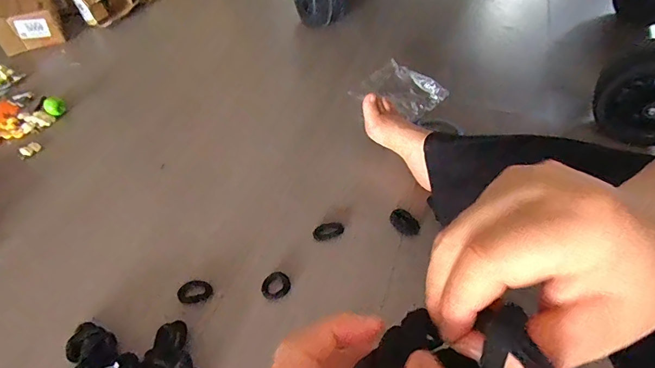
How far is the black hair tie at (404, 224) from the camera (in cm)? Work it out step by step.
Edge pixels: (392, 210), (417, 234)
True span ≈ 5.1 cm
Span in pixels = sqrt((417 - 392)^2 + (234 - 210)^2) = 35 px
Focal length ≈ 400 px
Depth = focal length * true span / span in pixels = 400 * 5.1 / 35 = 58.3 cm
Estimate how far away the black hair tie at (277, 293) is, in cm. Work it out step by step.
Edge pixels: (261, 286), (291, 286)
True span ≈ 4.0 cm
Span in pixels = 291 - 261 = 30 px
Depth = focal length * true span / span in pixels = 400 * 4.0 / 30 = 53.3 cm
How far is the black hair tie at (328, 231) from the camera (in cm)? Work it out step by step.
Edge pixels: (312, 234), (344, 228)
True span ≈ 4.8 cm
Span in pixels = sqrt((344 - 312)^2 + (234 - 228)^2) = 33 px
Depth = focal length * true span / span in pixels = 400 * 4.8 / 33 = 58.2 cm
